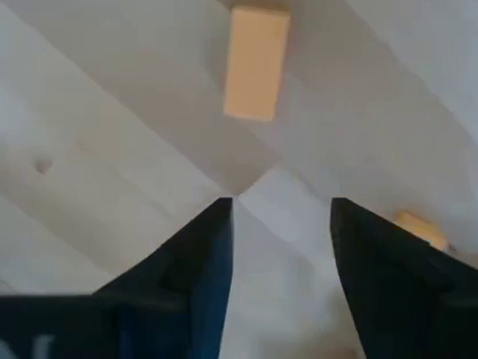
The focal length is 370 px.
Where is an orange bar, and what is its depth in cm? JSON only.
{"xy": [256, 46], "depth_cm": 20.0}
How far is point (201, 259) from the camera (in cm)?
6.6
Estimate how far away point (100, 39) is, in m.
0.229
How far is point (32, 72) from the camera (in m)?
0.247
